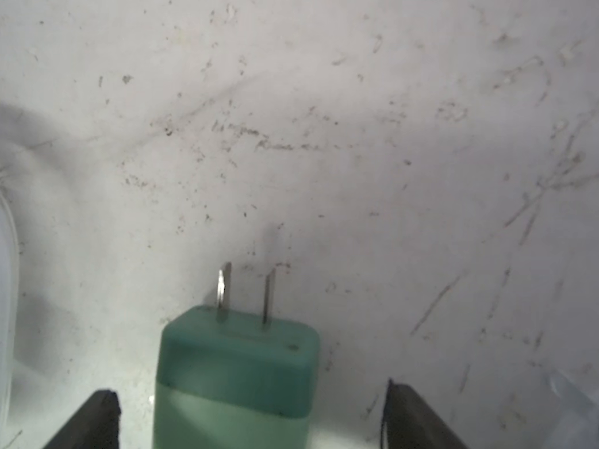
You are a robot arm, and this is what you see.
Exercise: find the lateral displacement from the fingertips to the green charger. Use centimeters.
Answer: left by 0.4
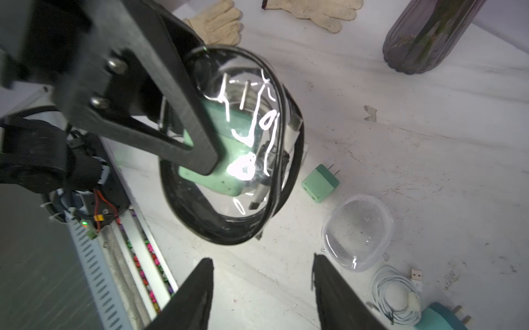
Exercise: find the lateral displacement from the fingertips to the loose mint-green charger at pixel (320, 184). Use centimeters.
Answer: right by 9.0
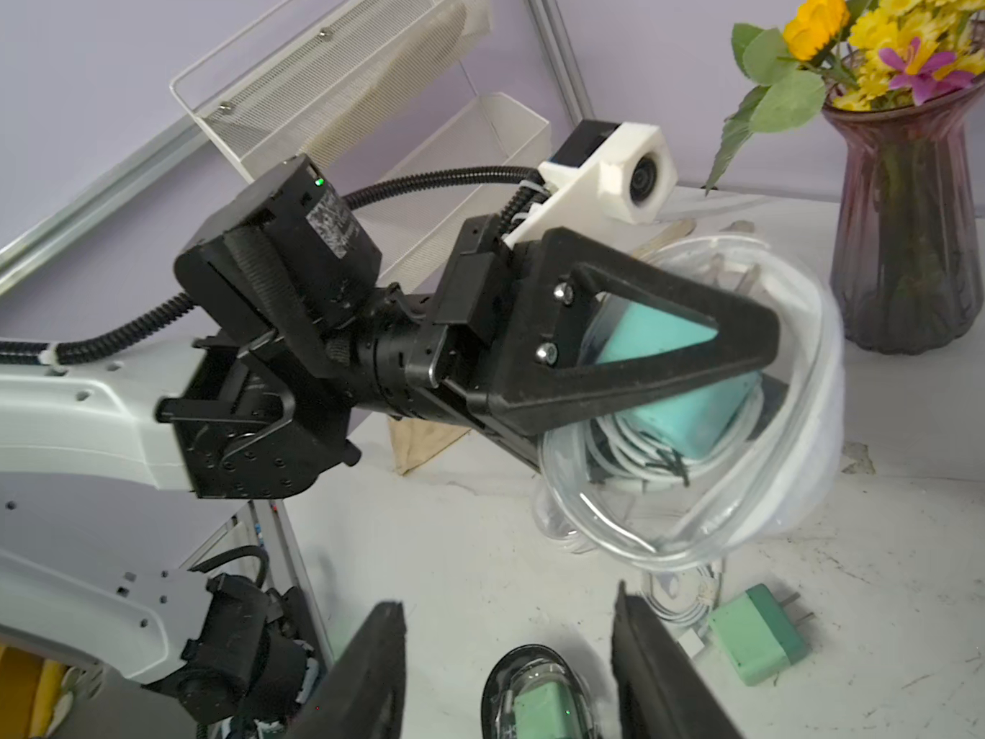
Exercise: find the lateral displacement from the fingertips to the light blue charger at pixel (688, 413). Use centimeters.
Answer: right by 5.4
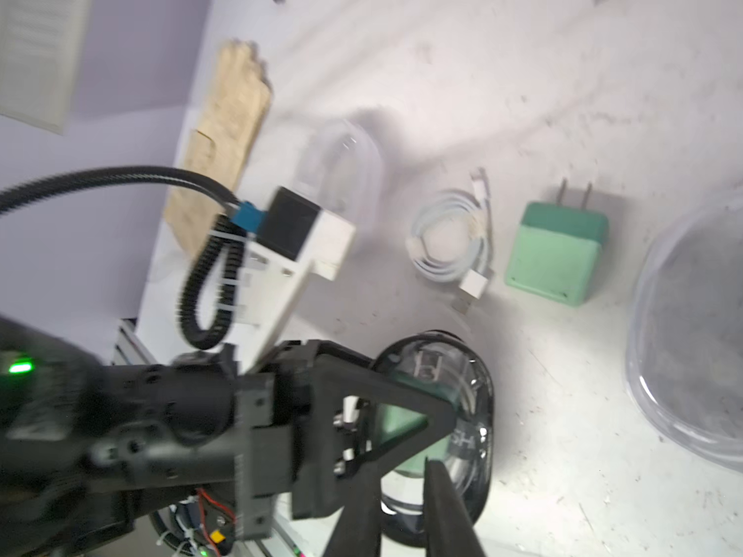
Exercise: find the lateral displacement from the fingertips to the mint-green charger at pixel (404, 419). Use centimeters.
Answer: right by 0.2
